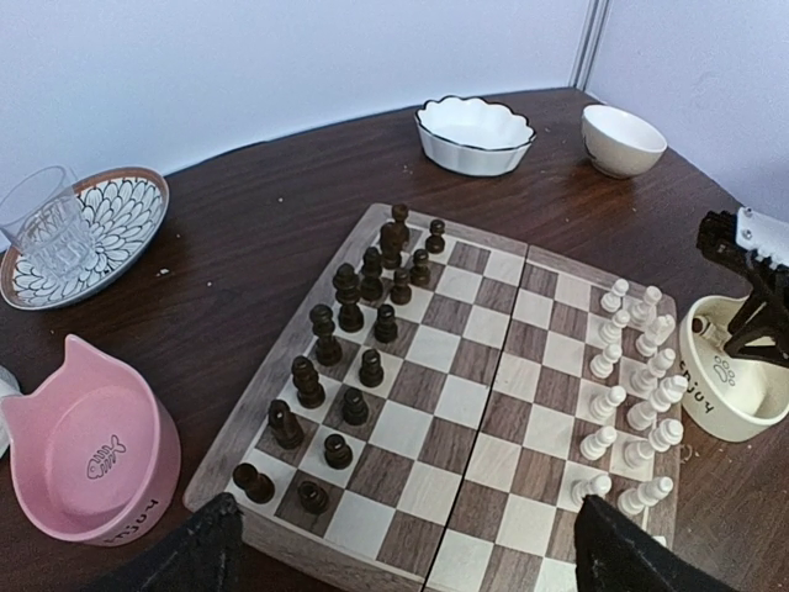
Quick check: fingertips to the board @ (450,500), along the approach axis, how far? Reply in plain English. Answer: Projected onto the approach axis, the distance from the fingertips to the board comes to 0.086 m.
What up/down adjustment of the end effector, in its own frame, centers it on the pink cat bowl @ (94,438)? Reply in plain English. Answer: In the gripper's frame, the vertical correction needed to align with the pink cat bowl @ (94,438) is 0.090 m down.
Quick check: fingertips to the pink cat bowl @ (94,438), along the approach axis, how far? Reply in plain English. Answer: Projected onto the approach axis, the distance from the fingertips to the pink cat bowl comes to 0.103 m.
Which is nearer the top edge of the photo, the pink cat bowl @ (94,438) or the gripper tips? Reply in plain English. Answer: The pink cat bowl @ (94,438) is nearer the top of the photo than the gripper tips.
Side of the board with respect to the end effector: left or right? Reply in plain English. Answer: Relative to the gripper, the board is on the right.
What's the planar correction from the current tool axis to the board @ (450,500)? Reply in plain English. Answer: To center the board @ (450,500) on the tool axis, the gripper moves 0.022 m right and 0.096 m down.
